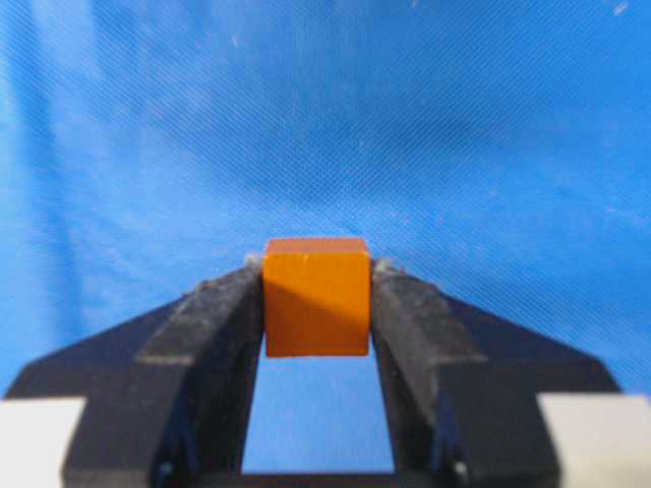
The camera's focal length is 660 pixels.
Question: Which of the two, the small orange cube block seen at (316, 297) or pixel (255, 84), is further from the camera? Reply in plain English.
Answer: That's pixel (255, 84).

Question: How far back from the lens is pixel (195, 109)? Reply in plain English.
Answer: I'd say 8.4 inches.

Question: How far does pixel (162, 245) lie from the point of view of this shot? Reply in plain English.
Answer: Estimated at 8.7 inches.

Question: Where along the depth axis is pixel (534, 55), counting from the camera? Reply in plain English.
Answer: Around 8.3 inches.

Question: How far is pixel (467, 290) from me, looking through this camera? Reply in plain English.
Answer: About 8.9 inches from the camera.

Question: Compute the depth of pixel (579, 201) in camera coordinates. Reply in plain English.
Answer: Roughly 8.7 inches.

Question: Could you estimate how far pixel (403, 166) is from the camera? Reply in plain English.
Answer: 8.6 inches, roughly.

